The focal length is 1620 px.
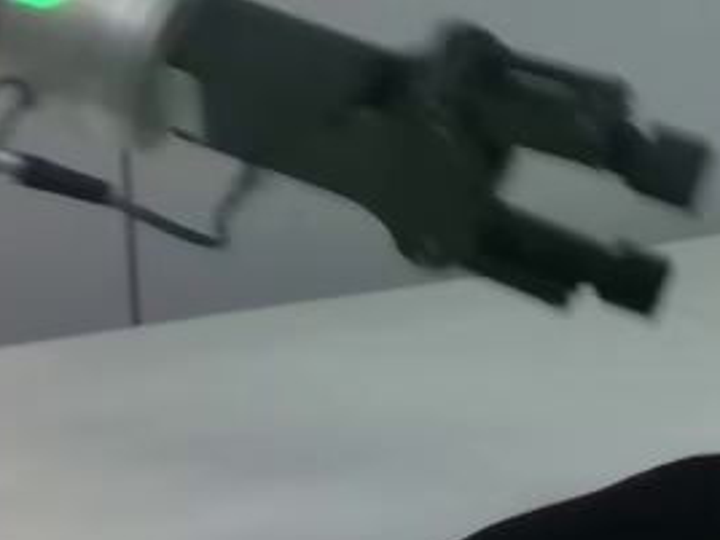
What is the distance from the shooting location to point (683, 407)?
642 millimetres

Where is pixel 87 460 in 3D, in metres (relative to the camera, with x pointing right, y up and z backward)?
(-0.100, -0.071, -0.626)

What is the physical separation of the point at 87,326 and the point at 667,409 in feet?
1.252

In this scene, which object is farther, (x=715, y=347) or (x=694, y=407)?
(x=715, y=347)

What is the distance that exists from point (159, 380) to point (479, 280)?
22.0cm

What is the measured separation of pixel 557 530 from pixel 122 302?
0.456 metres

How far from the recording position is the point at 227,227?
91.1cm

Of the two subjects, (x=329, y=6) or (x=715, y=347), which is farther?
(x=329, y=6)

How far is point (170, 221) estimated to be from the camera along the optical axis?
90.8cm

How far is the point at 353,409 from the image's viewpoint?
666 millimetres

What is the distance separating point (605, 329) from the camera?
0.770 metres

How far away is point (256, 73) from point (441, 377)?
0.866 ft

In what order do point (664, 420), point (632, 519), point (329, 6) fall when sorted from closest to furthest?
point (632, 519)
point (664, 420)
point (329, 6)

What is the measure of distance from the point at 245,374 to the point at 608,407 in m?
0.168

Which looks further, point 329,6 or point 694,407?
point 329,6

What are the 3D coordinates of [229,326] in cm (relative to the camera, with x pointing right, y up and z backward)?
(-6.3, -2.8, -81.2)

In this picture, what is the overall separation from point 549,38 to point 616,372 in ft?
1.040

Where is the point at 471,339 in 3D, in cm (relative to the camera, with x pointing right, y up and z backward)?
(5.2, -3.3, -76.0)

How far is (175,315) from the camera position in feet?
3.042

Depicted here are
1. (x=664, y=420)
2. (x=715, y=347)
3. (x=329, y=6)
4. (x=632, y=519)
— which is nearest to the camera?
(x=632, y=519)

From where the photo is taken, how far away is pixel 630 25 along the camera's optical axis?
0.971m

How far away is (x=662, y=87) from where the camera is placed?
0.986 metres

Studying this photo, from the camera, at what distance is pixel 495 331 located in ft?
2.540
